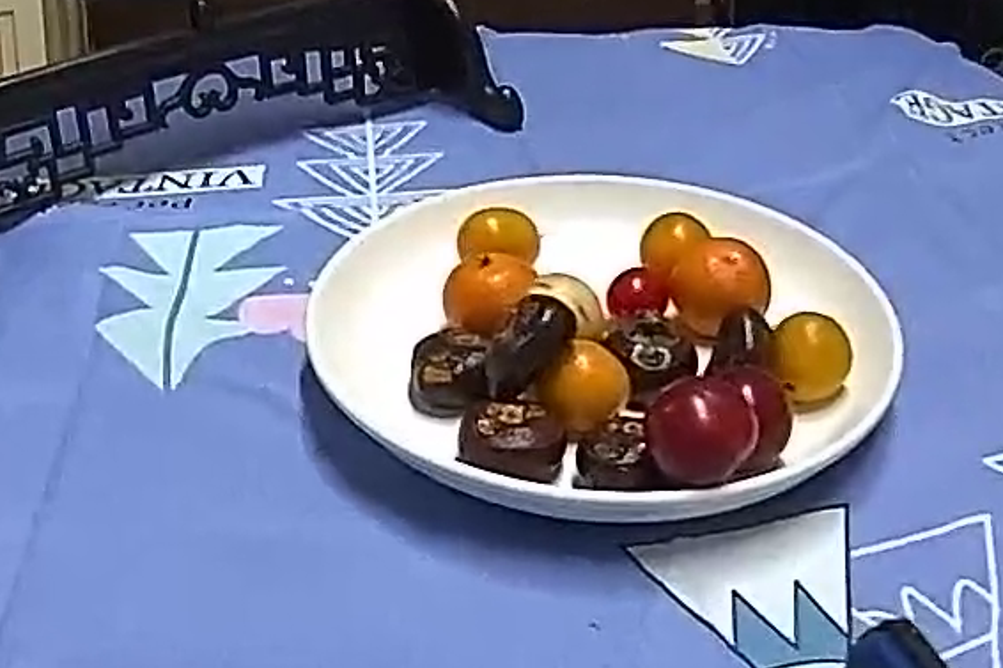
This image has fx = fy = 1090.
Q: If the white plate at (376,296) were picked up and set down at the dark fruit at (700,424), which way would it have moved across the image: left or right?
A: right
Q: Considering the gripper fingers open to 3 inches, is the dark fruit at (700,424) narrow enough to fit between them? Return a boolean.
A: true
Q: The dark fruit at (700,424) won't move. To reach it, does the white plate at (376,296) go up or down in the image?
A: down
